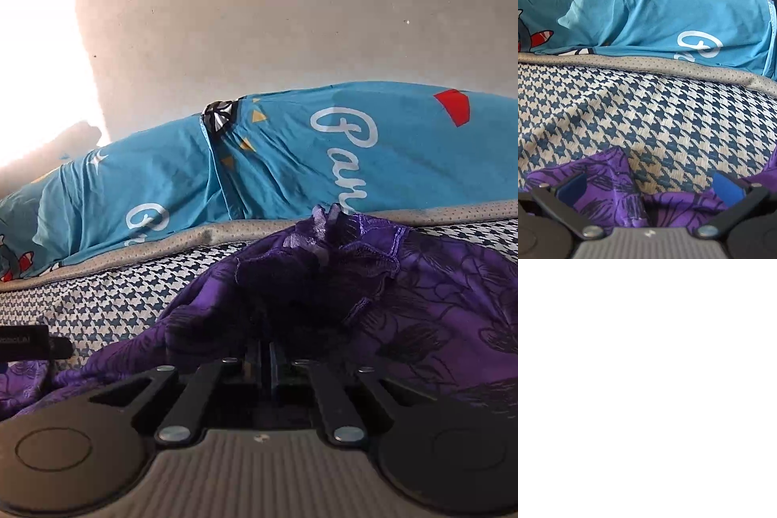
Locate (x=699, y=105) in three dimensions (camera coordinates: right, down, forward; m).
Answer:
(0.072, -0.034, 0.265)

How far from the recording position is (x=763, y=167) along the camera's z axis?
0.670 ft

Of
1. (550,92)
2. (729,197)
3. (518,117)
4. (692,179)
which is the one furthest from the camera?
(550,92)

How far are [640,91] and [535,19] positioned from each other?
294mm

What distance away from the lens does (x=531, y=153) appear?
200mm

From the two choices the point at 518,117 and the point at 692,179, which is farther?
the point at 518,117

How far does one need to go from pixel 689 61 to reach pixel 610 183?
23.5cm

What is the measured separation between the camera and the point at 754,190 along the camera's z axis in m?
0.083

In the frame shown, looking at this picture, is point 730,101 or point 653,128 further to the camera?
point 730,101

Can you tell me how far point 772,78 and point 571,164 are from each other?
0.346 metres

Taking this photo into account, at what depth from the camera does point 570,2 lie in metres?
0.296

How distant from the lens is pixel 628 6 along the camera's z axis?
28.7 cm

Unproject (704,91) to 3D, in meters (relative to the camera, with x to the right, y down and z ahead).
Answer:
(0.088, -0.058, 0.287)

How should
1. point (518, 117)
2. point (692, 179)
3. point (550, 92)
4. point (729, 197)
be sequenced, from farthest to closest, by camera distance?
point (550, 92), point (518, 117), point (692, 179), point (729, 197)

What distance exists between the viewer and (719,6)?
10.13 inches

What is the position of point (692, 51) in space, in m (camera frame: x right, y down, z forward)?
(0.076, -0.133, 0.307)

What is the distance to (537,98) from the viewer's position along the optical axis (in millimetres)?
260

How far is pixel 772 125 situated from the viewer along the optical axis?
0.810 feet

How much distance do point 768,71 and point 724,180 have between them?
27.1cm

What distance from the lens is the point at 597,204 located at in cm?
16.3

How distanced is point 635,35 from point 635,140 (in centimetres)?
19.4

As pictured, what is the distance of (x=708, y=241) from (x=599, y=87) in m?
0.253

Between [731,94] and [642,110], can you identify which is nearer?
[642,110]
